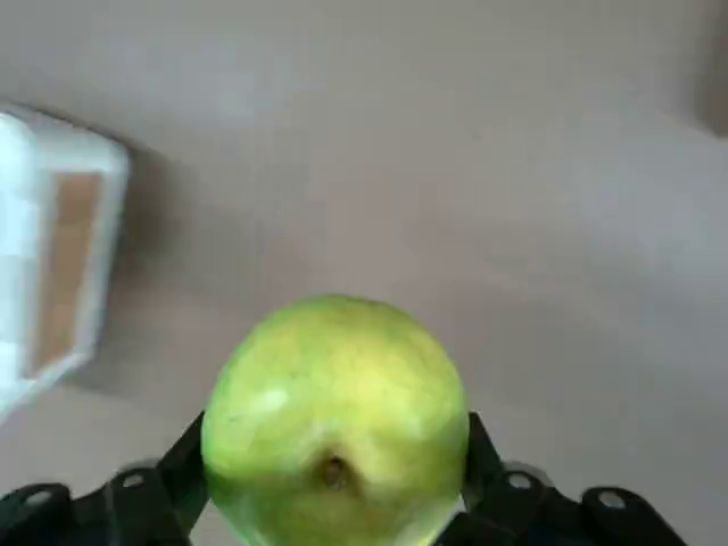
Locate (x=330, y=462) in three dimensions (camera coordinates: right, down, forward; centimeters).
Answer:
(-0.9, 4.7, 11.2)

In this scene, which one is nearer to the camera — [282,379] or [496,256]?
[282,379]

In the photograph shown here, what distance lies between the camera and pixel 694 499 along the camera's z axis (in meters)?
0.381

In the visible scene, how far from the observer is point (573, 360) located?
1.182ft

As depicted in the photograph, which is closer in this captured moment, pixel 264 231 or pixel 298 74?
pixel 298 74

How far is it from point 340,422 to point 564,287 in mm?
291

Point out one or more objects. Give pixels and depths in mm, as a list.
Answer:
- green apple (336, 421): 108 mm

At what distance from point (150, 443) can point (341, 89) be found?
0.360 m

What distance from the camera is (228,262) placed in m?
0.364

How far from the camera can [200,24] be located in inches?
12.70

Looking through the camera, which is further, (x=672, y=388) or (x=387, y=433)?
(x=672, y=388)

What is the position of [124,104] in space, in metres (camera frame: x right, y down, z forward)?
(-0.188, -0.137, 0.341)

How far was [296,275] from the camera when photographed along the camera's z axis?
14.28 inches

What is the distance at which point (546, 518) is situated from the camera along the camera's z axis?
3.65 inches

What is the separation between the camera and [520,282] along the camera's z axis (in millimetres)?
349

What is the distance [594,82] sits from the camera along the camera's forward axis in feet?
1.019

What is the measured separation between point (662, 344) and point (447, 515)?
1.039ft

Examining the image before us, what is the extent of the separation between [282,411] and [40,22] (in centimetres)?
39.0
